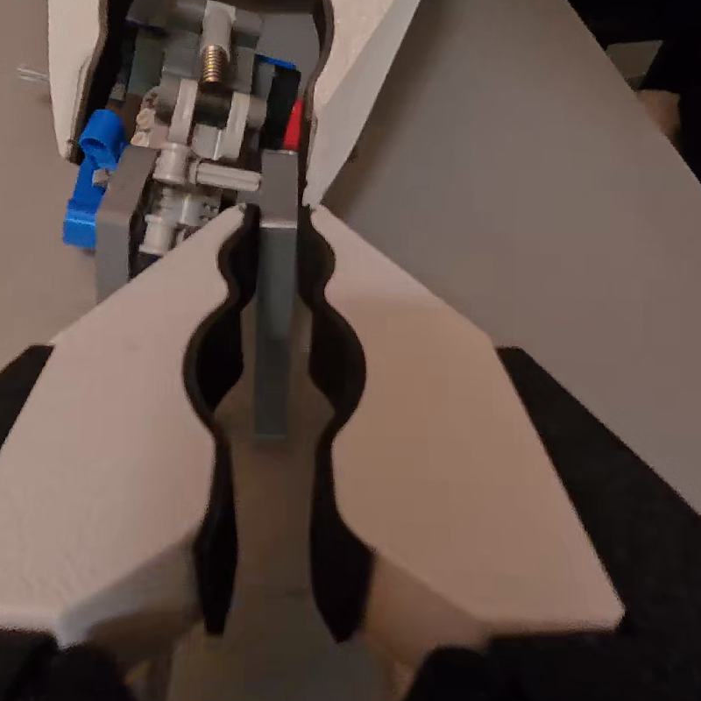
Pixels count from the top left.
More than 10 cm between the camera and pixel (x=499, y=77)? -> yes
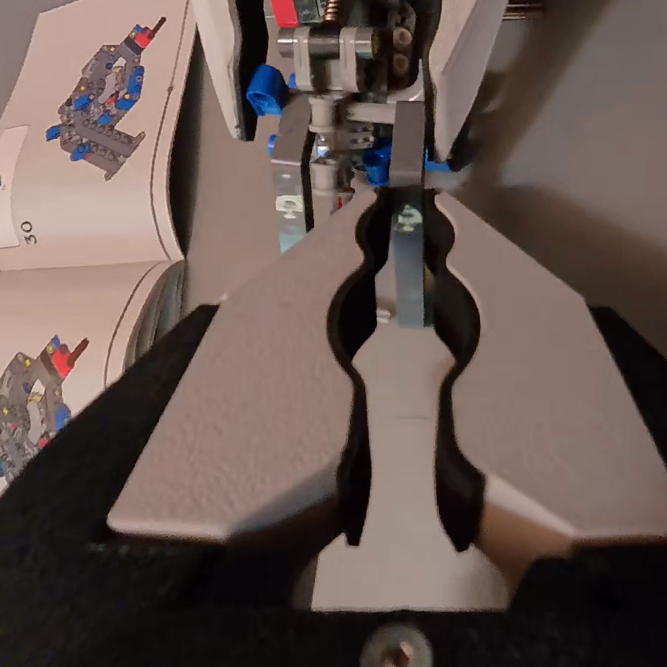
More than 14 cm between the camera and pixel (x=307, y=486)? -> no
